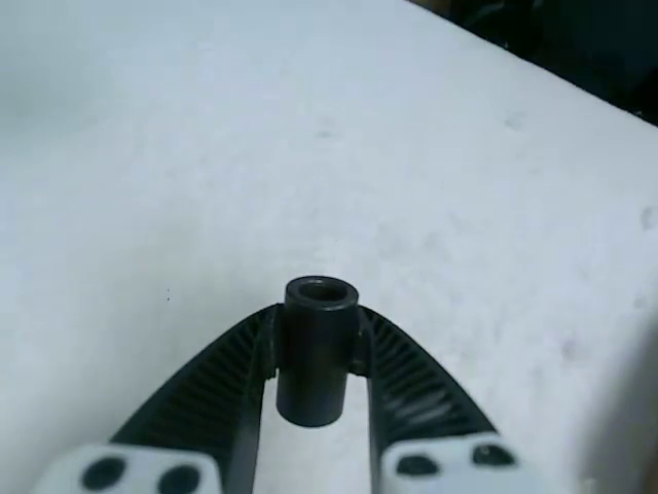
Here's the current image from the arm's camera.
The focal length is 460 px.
Does point 322,133 fall at a range of less than 19 in from the camera? True or false?

true

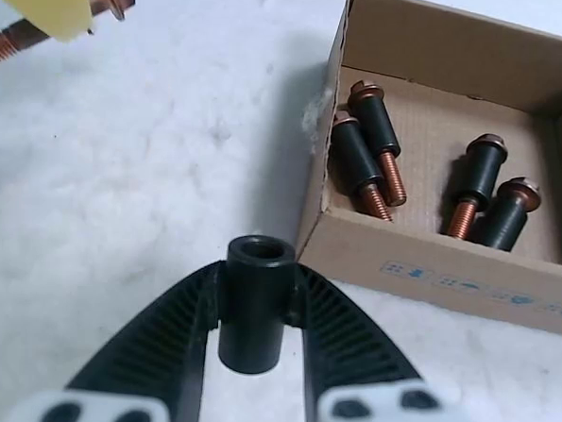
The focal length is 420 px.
Does point 73,107 fall at a range of less than 10 in from the camera? True or false?

true

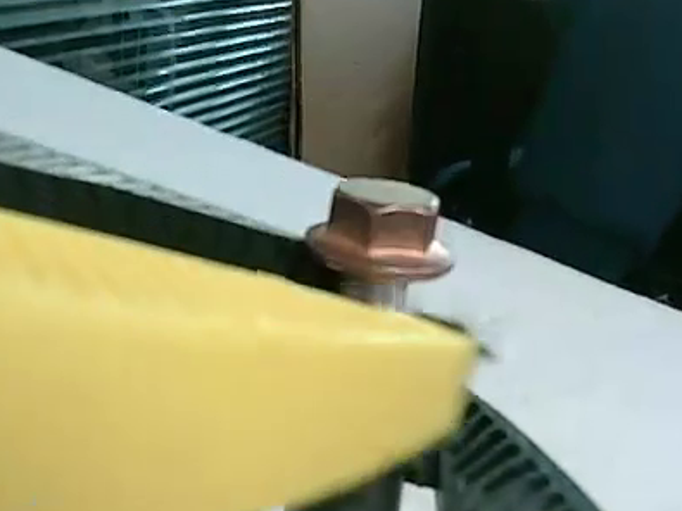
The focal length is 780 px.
Does point 656,99 fall at a range of less than 40 in from the camera? True or false?

true

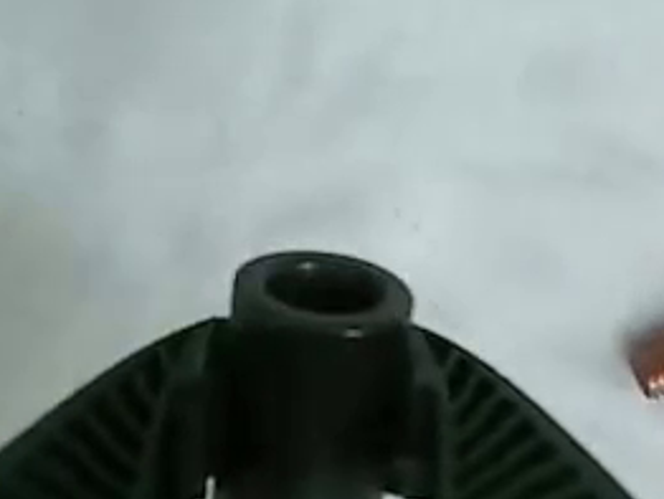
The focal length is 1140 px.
Does the sleeve at 310,474 fall at a range of less than 2 in from the camera? True or false?

false

